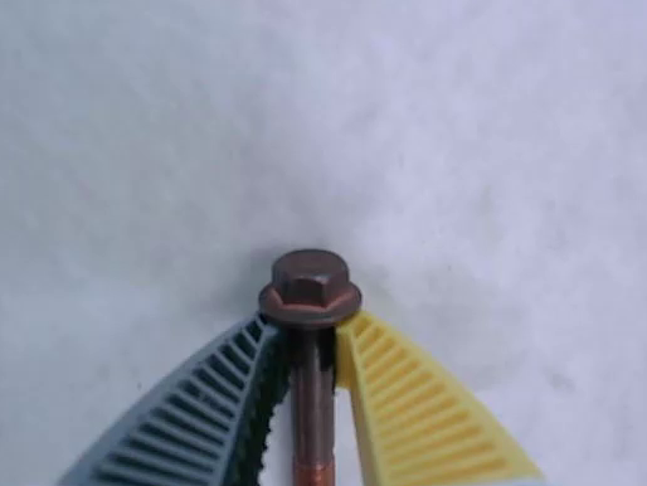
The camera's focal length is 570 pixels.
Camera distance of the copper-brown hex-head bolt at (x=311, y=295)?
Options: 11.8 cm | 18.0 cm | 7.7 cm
11.8 cm
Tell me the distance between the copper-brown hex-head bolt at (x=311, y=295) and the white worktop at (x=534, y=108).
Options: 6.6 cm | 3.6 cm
6.6 cm
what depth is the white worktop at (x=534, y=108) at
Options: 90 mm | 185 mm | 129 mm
129 mm
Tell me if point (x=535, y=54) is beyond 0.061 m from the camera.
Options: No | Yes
Yes
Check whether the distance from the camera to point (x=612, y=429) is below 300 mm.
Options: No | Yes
Yes
